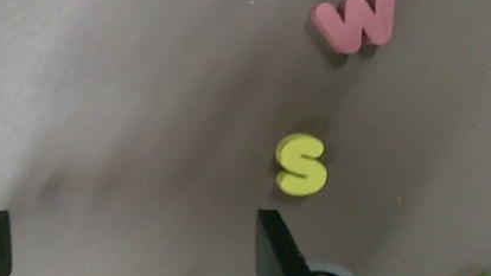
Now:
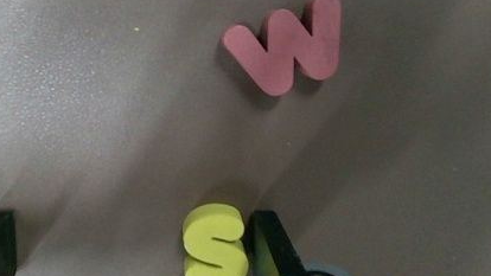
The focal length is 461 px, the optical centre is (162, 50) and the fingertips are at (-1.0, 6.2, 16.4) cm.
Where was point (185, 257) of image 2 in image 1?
[279, 171]
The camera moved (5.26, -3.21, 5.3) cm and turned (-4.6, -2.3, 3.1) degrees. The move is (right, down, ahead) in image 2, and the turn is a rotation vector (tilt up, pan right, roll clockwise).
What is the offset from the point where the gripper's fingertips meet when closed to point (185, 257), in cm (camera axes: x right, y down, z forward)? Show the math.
In image 1: (279, 171)
Lens distortion: small
Without the rotation = (279, 171) rotated by (4.6, 2.3, -3.1) degrees = (302, 126)
Disparity in y = 126 − 257 = -131 px
Pixels from centre = 126 − 50 = 76 px
Depth = (focal length × move down − pixels from centre × move ahead) ÷ disparity = (461 × (-3.21) − 76 × 5.3) ÷ (-131) = (-1479.81 − 402.8) ÷ (-131) = -1882.61 ÷ (-131) = 14.4 cm
Right of the camera = (x − centre x) × depth ÷ focal length = (185 − 162) × 14.4 ÷ 461 = 0.7 cm
Down from the camera = (y − centre y) × depth ÷ focal length = (257 − 50) × 14.4 ÷ 461 = 6.5 cm
From the fingertips = (right, down, depth) − fingertips = (0.7, 6.5, 14.4) − (-1.0, 6.2, 16.4) = (1.7, 0.3, -2.0) cm
Between the fingers? yes
